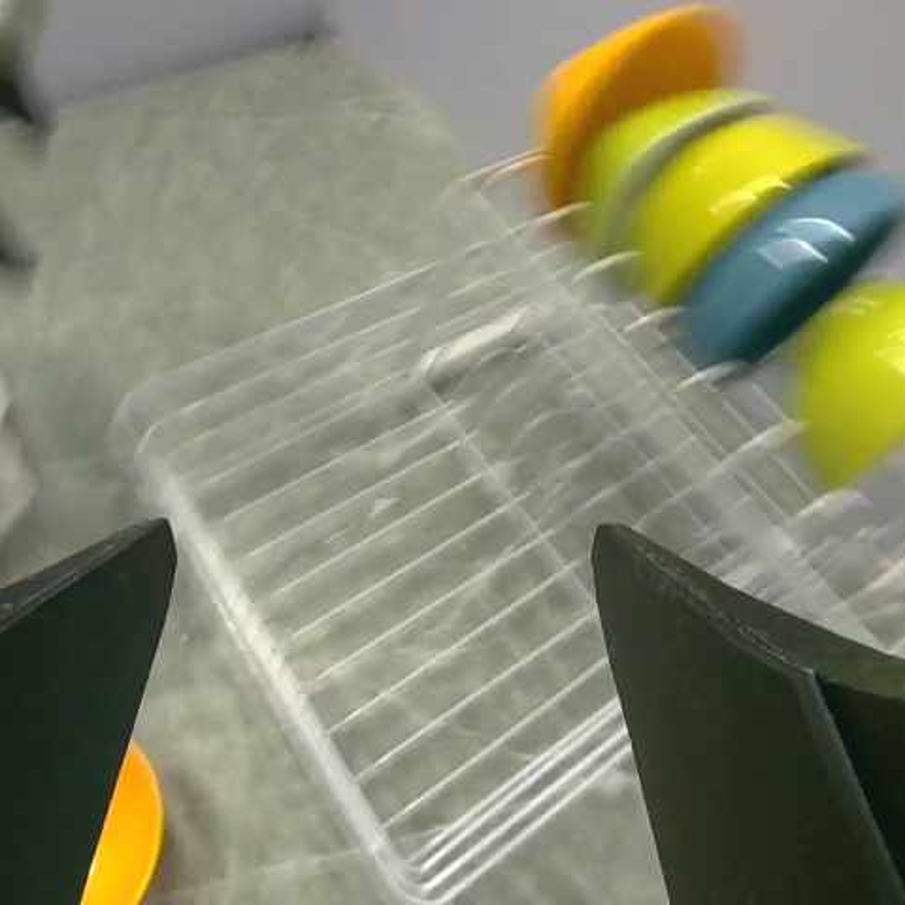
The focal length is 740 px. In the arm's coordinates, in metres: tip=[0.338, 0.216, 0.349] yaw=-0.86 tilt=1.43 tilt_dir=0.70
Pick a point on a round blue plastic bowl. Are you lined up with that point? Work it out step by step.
Round blue plastic bowl: at (798, 255)
Where the gripper would land, going straight down: (329, 782)
Offset right in the picture: about 0.168 m
Offset up in the picture: about 0.159 m
Picture right, in the arm's axes = (cos(yaw), sin(yaw)) = (cos(-0.86), sin(-0.86)) = (0.652, -0.758)
Picture up, in the arm's axes = (-sin(yaw), cos(yaw)) = (0.758, 0.652)
Move = offset right * picture right + offset up * picture up = 0.168 * (0.652, -0.758) + 0.159 * (0.758, 0.652) = (0.230, -0.024) m
Target = tip + move = (0.338, 0.216) + (0.230, -0.024) = (0.568, 0.192) m
Distance to move = sqrt(0.230^2 + (-0.024)^2) = 0.231 m
Lined up (within 0.02 m)? 0.231 >= 0.02, so no
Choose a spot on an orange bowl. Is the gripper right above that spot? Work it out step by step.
Orange bowl: at (132, 834)
Where the gripper would land, going straight down: (329, 782)
Offset right in the picture: about -0.100 m
Offset up in the picture: about -0.033 m
Picture right, in the arm's axes = (cos(yaw), sin(yaw)) = (cos(-0.86), sin(-0.86)) = (0.652, -0.758)
Picture up, in the arm's axes = (-sin(yaw), cos(yaw)) = (0.758, 0.652)
Move = offset right * picture right + offset up * picture up = -0.100 * (0.652, -0.758) + (-0.033) * (0.758, 0.652) = (-0.090, 0.054) m
Target = tip + move = (0.338, 0.216) + (-0.090, 0.054) = (0.248, 0.270) m
Distance to move = sqrt((-0.090)^2 + 0.054^2) = 0.105 m
Lined up (within 0.02 m)? 0.105 >= 0.02, so no
